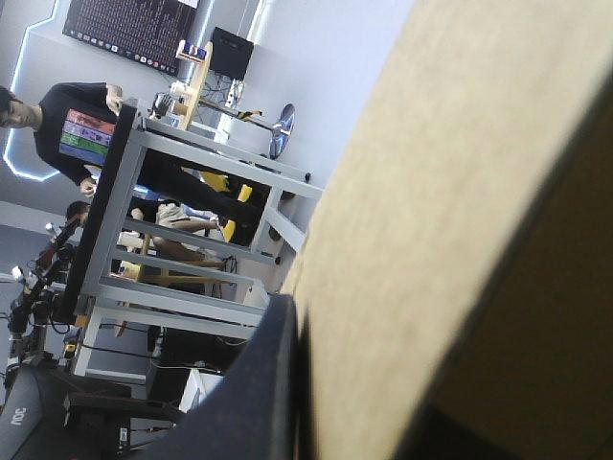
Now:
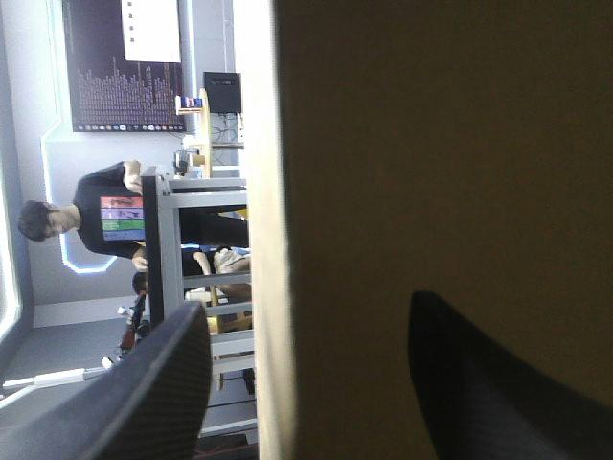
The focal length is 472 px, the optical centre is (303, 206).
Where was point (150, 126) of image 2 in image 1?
[143, 59]
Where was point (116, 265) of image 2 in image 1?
[55, 180]
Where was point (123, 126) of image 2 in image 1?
[115, 48]
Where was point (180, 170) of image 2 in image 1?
[158, 111]
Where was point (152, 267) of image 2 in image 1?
[99, 196]
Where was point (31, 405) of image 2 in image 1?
out of view
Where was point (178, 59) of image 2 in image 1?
[195, 5]
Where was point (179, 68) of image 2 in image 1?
[193, 14]
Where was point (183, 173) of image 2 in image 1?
[159, 116]
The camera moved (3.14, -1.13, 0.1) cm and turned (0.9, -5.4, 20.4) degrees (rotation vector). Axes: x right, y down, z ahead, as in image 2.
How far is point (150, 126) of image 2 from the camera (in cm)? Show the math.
Match in image 1: (143, 59)
Lens distortion: small
With the camera's turn undone = (143, 59) rotated by (-0.9, 5.4, -20.4) degrees = (153, 126)
Disparity in x = 153 - 150 = 3 px, too small to triangulate
Depth ≈ 509.9 cm
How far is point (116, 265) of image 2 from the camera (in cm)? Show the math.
Match in image 1: (55, 180)
Lens distortion: small
With the camera's turn undone = (55, 180) rotated by (-0.9, 5.4, -20.4) degrees = (116, 265)
Disparity in x = 116 - 116 = 0 px, too small to triangulate
Depth ≈ 537.7 cm
